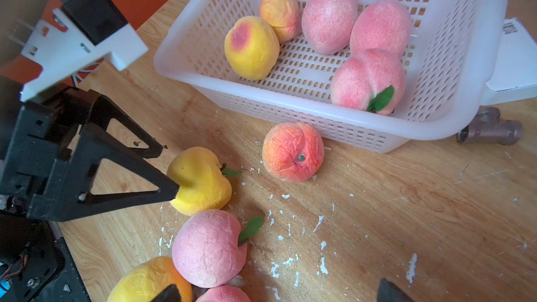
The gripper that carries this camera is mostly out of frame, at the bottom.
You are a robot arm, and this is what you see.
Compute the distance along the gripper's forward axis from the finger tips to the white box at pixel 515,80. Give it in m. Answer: 0.196 meters ahead.
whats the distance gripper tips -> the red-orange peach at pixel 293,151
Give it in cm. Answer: Around 14.8 centimeters, I'd say.
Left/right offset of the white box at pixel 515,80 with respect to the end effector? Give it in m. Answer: It comes to 0.270 meters to the right.
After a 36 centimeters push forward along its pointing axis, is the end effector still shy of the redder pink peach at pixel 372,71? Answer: no
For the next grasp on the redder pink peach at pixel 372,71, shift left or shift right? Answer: Right, judging by the image.
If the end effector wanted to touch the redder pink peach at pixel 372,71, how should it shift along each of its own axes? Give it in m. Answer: Shift 0.095 meters to the right, 0.085 meters up and 0.177 meters forward.
